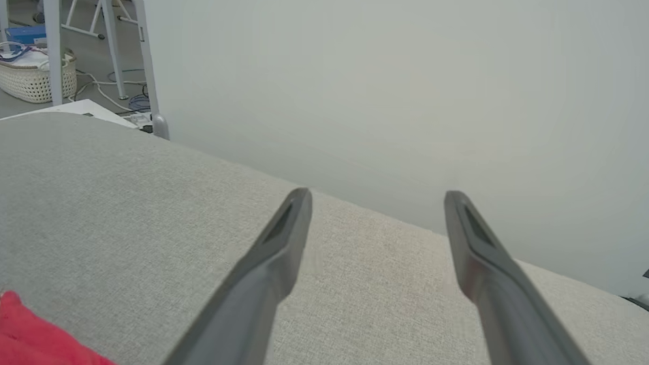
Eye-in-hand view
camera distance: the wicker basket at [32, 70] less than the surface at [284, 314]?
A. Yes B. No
B

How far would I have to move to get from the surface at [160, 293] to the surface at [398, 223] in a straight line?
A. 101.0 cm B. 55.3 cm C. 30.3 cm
C

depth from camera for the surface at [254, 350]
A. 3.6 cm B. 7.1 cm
B

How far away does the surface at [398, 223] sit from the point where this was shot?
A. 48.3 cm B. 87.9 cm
A

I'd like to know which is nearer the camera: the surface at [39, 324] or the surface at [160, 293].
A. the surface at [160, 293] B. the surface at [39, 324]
B

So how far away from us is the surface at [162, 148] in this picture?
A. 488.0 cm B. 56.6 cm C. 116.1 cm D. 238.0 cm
B

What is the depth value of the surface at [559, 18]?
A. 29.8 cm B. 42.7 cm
B

